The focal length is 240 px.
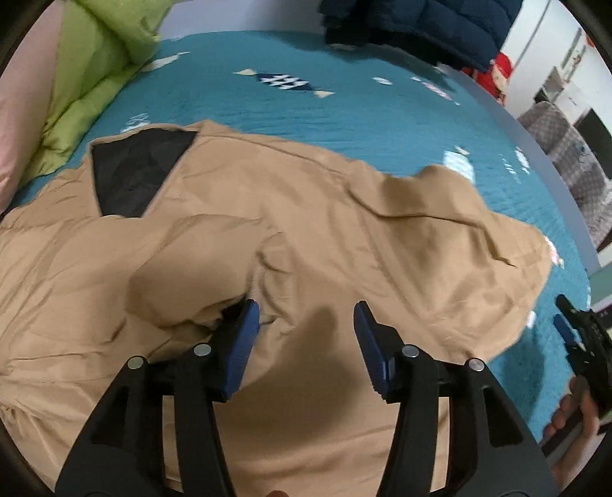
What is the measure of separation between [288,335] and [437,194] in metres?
0.15

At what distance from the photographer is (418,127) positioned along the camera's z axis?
33.5 centimetres

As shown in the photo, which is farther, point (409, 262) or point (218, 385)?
point (409, 262)

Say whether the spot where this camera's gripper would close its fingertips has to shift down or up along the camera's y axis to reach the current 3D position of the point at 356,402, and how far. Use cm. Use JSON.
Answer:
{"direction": "down", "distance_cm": 5.5}

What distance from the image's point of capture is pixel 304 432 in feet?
0.32

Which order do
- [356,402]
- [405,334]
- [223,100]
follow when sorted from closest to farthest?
[356,402], [405,334], [223,100]

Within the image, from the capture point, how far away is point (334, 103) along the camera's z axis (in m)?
0.30

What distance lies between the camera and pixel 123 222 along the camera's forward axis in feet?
0.42

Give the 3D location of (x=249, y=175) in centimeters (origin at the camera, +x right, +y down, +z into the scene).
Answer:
(-4.4, -5.6, 17.3)

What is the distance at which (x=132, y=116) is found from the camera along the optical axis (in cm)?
21.8

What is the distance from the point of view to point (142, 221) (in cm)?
13.4

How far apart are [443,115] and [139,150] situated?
0.57m

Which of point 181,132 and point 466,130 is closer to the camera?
point 181,132

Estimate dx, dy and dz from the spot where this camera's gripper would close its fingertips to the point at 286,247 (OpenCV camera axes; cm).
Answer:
(-1.2, -3.4, 1.9)

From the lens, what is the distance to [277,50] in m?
0.39

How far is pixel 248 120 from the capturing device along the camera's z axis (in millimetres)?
245

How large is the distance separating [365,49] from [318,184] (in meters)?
0.72

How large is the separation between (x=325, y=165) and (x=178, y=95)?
0.845 feet

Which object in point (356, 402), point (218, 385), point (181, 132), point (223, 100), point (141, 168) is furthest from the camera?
point (223, 100)

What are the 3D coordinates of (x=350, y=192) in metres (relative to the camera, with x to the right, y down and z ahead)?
(0.037, -0.045, 0.188)

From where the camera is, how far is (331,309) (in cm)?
13.5

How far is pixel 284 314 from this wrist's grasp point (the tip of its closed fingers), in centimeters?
1.3

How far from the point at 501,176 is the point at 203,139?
0.54 meters

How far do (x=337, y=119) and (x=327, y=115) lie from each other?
0.53 inches

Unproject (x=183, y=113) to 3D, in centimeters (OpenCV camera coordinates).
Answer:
(-15.6, -17.0, 23.3)

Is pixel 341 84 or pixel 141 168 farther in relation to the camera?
pixel 341 84

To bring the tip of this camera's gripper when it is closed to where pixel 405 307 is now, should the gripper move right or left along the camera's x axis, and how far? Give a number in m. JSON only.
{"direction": "right", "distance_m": 0.068}
